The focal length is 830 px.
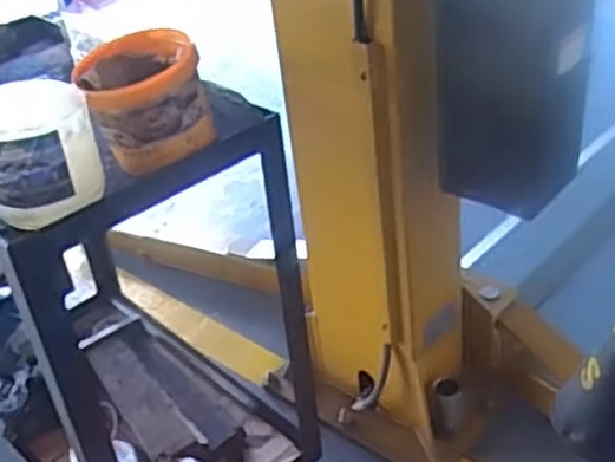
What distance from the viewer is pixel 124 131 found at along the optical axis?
1250 millimetres

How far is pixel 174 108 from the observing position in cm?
125.2

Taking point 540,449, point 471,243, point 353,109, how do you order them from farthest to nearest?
point 471,243 → point 540,449 → point 353,109

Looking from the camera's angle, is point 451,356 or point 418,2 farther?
point 451,356

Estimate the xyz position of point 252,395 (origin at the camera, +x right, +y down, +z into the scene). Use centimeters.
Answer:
(-13.0, 38.5, 195.1)

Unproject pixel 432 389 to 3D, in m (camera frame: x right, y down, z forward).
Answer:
(0.272, 0.344, 1.807)

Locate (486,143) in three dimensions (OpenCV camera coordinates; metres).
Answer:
(0.296, -0.144, 1.369)

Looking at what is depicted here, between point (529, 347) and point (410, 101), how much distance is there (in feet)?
2.386

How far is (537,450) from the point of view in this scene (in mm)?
1828

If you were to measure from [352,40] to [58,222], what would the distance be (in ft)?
1.914

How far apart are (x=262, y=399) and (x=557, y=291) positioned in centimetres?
92.0

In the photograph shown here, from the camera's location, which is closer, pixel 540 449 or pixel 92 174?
pixel 92 174

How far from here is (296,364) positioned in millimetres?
1626

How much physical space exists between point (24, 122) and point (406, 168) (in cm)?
67.7

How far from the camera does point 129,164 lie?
126.5 centimetres

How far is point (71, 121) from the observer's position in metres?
1.141

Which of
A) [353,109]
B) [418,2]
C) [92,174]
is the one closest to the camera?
[92,174]

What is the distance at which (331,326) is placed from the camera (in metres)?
1.924

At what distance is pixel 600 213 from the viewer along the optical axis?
2311 millimetres

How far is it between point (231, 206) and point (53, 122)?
1.836m

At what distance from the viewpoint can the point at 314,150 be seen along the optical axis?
64.66 inches

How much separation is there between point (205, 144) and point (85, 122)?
8.50 inches
